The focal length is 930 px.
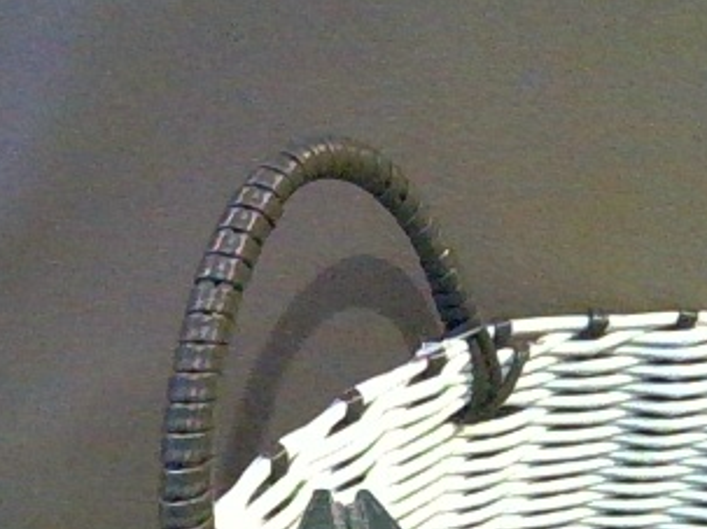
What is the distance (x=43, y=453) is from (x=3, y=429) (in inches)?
0.73

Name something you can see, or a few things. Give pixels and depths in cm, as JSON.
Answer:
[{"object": "white woven basket", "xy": [663, 506], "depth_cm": 37.5}]

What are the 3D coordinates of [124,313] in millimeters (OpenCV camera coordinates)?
(-83, 18, 332)

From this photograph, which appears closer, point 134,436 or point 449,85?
point 449,85

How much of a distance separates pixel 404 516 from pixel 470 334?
7.1cm

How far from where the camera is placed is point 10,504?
376 mm

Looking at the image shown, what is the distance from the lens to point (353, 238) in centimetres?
32.5

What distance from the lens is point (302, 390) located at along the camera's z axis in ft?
1.16

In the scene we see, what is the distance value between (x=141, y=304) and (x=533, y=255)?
13.9 cm

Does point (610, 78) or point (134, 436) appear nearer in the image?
point (610, 78)

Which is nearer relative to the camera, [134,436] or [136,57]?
[136,57]

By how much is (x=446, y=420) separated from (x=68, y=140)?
155mm

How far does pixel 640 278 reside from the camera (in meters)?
0.34

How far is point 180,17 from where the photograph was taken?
28.2cm

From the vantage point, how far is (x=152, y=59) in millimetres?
287

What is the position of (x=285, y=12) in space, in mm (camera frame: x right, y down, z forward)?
(-21, -76, 284)

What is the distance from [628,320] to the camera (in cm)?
32.5

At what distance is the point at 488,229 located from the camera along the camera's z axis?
0.32 meters
